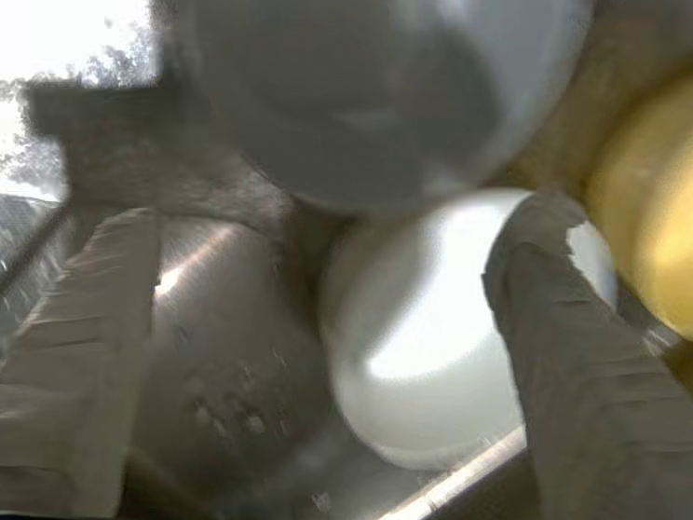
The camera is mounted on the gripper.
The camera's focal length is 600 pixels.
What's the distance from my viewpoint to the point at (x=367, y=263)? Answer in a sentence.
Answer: From where the picture was taken, the point at (x=367, y=263) is about 25.9 cm away.
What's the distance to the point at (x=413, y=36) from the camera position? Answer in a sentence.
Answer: The depth of the point at (x=413, y=36) is 23.4 cm.
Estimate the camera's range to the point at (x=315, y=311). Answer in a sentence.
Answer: Relative to the camera, the point at (x=315, y=311) sits at a depth of 27.3 cm.
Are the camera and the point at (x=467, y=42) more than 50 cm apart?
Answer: no
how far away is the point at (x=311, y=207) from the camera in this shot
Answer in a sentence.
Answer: The image puts the point at (x=311, y=207) at a depth of 25.0 cm.
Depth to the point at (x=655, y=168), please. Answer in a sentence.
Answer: Seen from the camera, the point at (x=655, y=168) lies at a depth of 27.3 cm.
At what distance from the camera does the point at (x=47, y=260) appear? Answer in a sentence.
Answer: Looking through the camera, the point at (x=47, y=260) is about 21.9 cm away.
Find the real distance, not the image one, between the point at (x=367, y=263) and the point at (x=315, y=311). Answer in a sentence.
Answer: The distance from the point at (x=367, y=263) to the point at (x=315, y=311) is 3.5 cm.
